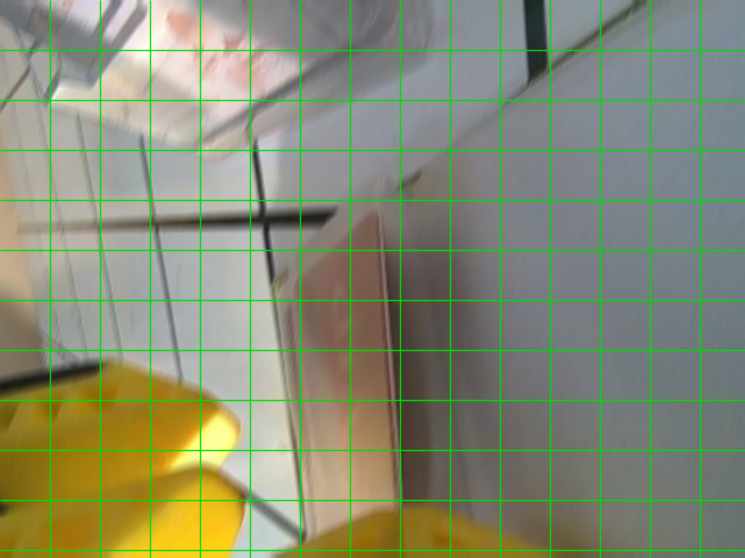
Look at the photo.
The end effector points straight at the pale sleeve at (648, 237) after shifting 3.4 centimetres to the right and 4.2 centimetres up.
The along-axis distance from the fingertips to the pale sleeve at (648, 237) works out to 1.5 centimetres.
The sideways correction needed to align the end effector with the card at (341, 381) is 1.2 centimetres to the left.
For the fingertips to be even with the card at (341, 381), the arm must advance 4.7 centimetres.
